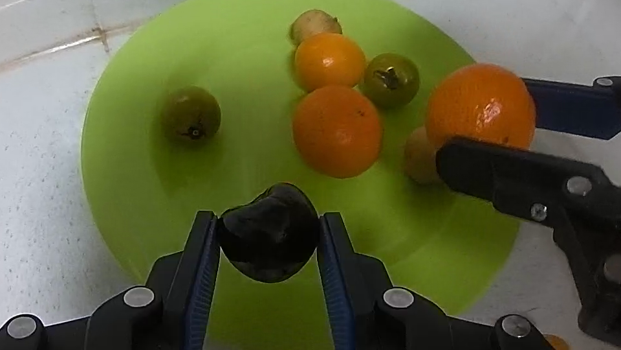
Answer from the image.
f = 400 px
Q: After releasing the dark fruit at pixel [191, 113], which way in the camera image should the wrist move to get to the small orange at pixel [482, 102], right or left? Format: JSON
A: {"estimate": "right"}
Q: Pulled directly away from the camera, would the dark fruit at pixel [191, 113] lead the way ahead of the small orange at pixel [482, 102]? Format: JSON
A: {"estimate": "yes"}
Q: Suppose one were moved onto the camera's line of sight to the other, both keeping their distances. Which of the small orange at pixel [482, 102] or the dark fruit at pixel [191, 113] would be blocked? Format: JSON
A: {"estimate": "the dark fruit"}
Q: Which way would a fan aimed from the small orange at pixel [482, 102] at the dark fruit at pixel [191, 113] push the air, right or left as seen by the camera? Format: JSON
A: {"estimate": "left"}
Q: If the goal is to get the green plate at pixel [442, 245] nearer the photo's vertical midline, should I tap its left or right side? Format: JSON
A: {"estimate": "right"}
